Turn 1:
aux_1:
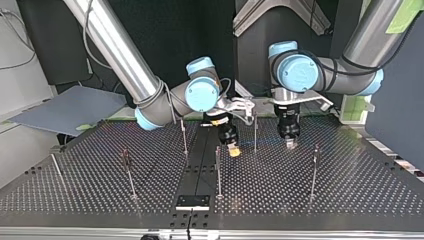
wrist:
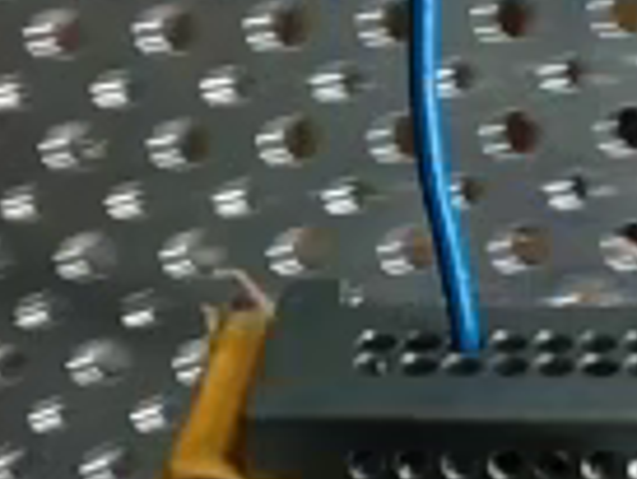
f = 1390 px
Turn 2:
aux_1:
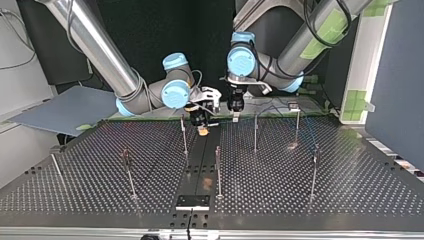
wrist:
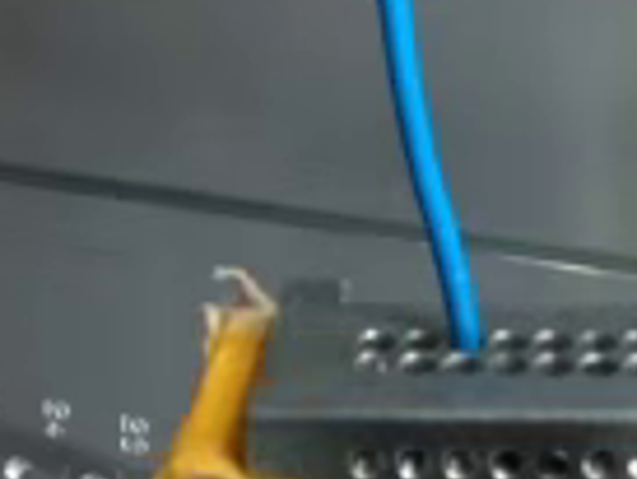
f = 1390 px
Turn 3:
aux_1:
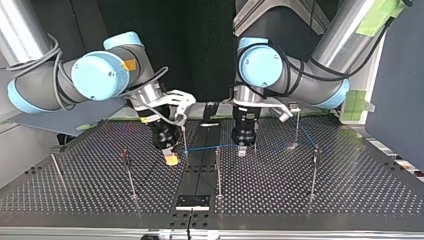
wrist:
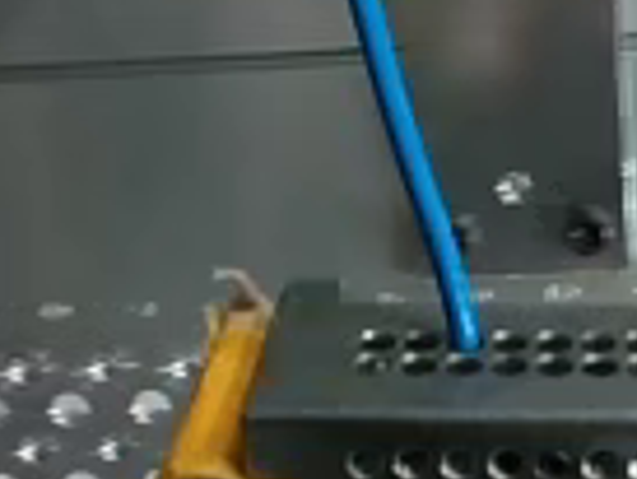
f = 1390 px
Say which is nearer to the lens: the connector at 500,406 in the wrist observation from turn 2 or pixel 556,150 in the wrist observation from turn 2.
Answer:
connector at 500,406 in the wrist observation from turn 2
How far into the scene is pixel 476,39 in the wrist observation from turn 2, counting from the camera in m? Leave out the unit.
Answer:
0.260
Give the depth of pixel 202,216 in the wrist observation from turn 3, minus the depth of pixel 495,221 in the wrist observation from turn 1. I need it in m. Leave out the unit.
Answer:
0.086
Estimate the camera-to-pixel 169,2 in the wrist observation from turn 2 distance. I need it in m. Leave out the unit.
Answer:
0.288
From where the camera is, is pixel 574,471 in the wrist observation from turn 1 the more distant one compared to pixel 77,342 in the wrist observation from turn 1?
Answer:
no
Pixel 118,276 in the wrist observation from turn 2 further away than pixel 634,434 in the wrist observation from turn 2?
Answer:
yes
